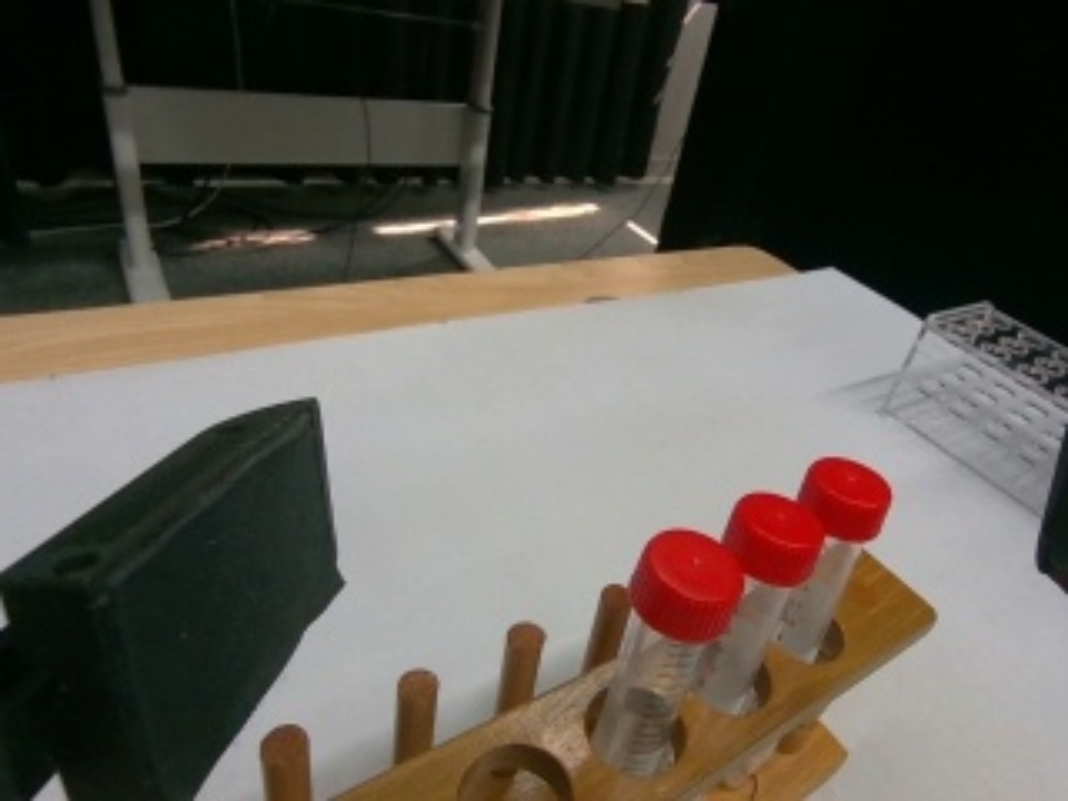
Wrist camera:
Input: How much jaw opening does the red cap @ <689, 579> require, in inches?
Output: 0.8 inches
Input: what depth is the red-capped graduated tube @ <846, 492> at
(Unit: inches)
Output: 6.7 inches
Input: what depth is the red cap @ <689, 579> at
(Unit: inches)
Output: 5.4 inches
